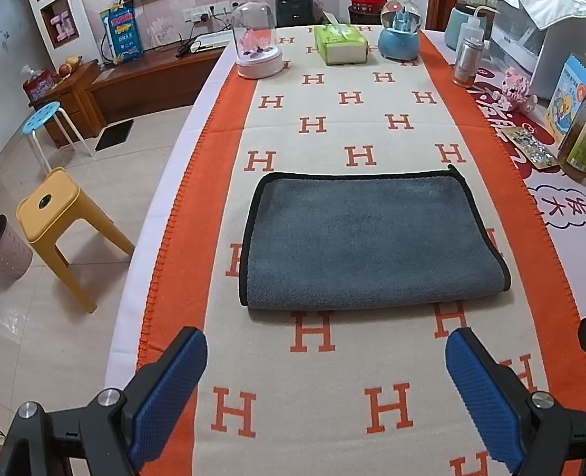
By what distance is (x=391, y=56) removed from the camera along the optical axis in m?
0.660

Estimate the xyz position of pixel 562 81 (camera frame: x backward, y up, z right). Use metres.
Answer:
(-0.427, 0.325, 0.532)

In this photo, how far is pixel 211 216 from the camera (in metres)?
0.428

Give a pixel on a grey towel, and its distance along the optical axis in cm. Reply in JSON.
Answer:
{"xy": [370, 241], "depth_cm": 36.5}

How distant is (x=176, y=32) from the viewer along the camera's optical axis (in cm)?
188.1

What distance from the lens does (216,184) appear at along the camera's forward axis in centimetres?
46.2

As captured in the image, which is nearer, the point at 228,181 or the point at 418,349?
the point at 418,349

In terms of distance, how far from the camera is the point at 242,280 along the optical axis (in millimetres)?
327

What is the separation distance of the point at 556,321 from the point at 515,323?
0.065m

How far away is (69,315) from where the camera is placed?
3.938ft

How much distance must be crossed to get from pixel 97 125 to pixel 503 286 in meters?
2.554

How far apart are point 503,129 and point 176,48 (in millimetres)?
2162

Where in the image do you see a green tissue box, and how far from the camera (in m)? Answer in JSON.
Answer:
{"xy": [341, 43], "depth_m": 0.615}

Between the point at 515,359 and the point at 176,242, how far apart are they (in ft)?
1.418

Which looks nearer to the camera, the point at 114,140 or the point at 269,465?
the point at 269,465

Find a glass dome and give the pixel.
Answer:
[259,45]

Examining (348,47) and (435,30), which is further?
(435,30)

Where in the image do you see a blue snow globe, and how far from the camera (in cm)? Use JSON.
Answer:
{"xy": [399, 32], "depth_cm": 61.0}

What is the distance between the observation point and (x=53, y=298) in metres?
1.261

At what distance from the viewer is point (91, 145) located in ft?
6.420

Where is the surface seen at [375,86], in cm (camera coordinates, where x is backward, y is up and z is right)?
(-59.3, 31.0, 16.2)
